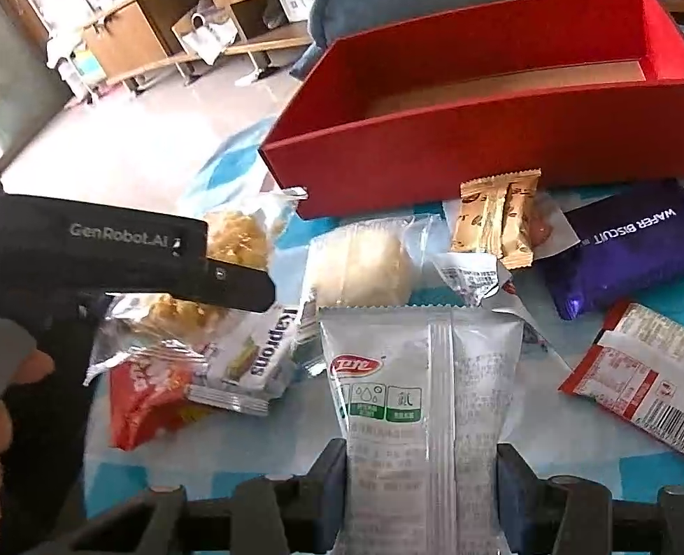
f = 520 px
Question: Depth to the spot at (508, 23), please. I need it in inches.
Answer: 15.3 in

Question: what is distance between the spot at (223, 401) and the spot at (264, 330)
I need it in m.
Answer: 0.049 m

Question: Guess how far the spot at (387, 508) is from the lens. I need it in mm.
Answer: 118 mm

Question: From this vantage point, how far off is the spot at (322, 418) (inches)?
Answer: 11.0 in

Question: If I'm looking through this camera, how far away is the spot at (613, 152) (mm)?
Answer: 265 mm

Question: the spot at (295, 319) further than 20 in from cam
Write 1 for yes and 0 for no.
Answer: 0

